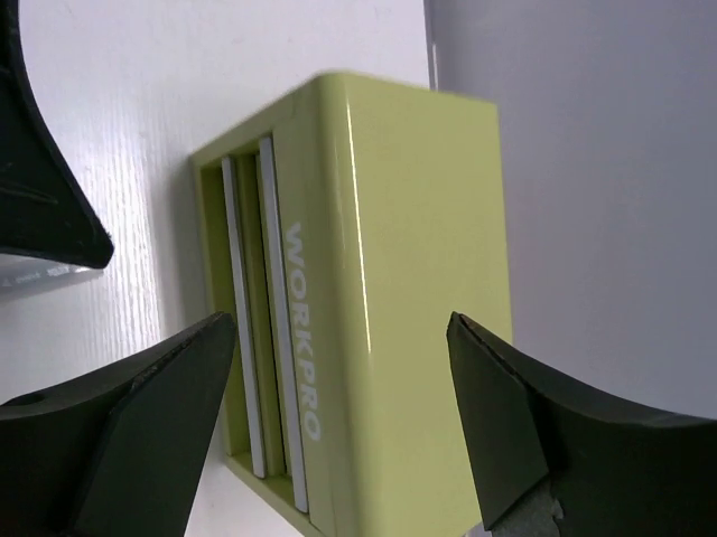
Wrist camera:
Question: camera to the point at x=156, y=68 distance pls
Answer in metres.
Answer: Approximately 0.353 metres.

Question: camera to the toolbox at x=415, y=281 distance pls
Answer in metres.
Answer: Approximately 0.245 metres.

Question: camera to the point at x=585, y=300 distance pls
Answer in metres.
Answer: Approximately 0.475 metres.

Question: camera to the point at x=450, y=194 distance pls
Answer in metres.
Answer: Approximately 0.264 metres.

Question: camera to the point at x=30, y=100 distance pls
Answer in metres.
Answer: Approximately 0.150 metres.

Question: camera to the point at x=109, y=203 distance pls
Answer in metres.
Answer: Approximately 0.333 metres.

